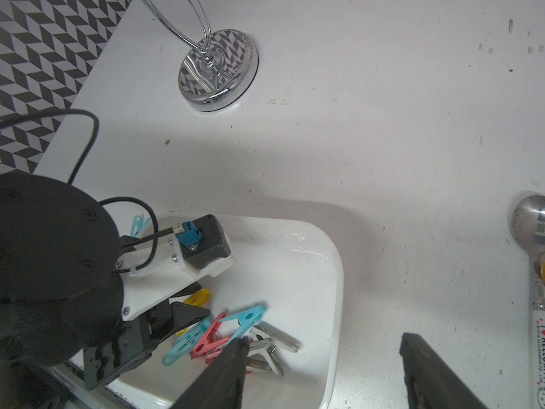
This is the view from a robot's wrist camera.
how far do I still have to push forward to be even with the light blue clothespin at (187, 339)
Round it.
About 11cm.
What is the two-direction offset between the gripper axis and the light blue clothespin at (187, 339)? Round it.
Left by 14cm; down by 16cm.
